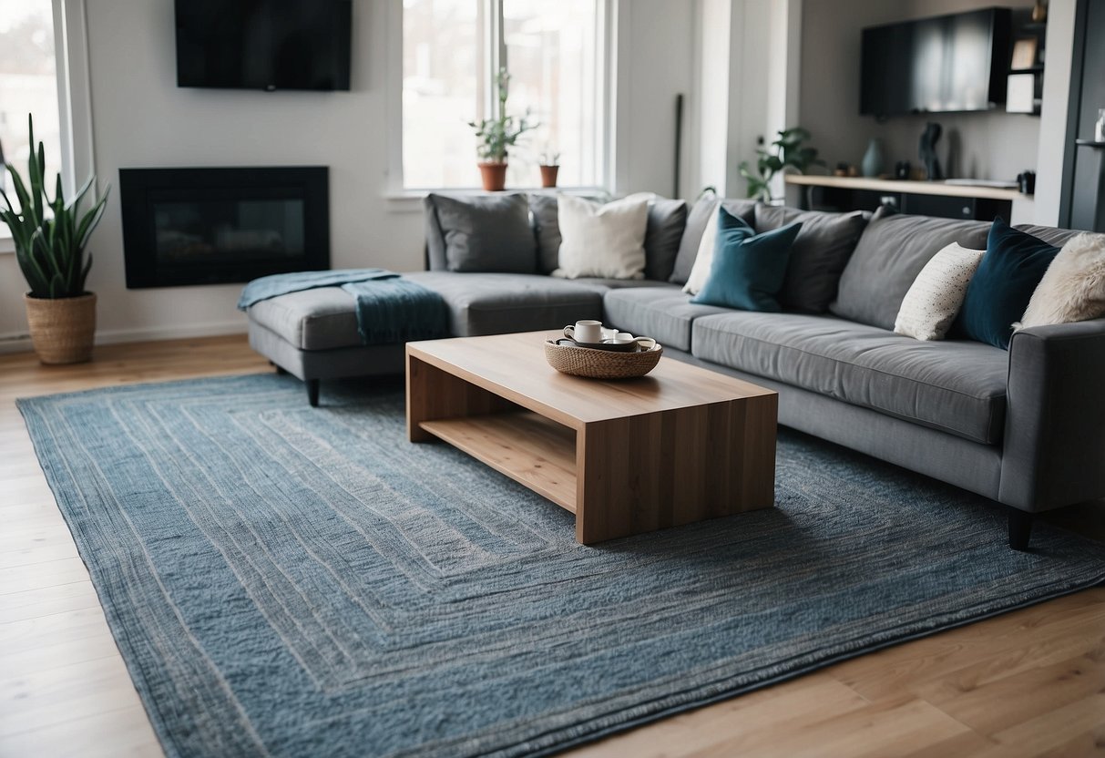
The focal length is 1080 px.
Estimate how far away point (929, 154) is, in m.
6.570
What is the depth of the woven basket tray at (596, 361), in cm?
323.0
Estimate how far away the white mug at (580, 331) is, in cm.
329.3
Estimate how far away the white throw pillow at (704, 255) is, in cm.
462.1
